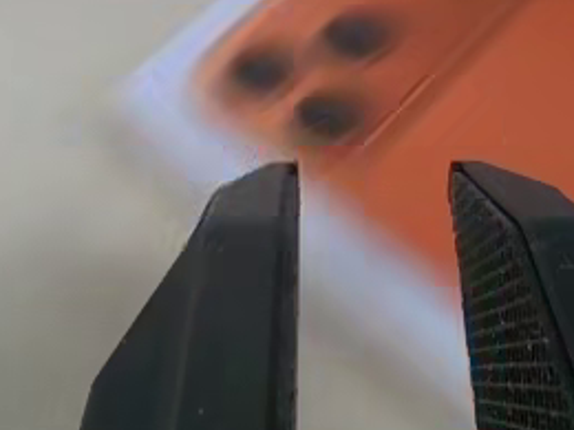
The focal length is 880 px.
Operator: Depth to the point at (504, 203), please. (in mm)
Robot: 82 mm
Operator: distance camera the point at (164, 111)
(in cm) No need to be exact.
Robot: 19 cm
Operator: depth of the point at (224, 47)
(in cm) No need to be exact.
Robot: 20 cm
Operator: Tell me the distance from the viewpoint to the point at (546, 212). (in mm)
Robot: 79 mm
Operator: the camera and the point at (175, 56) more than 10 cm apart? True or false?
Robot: true
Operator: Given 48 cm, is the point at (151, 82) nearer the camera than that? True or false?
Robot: true
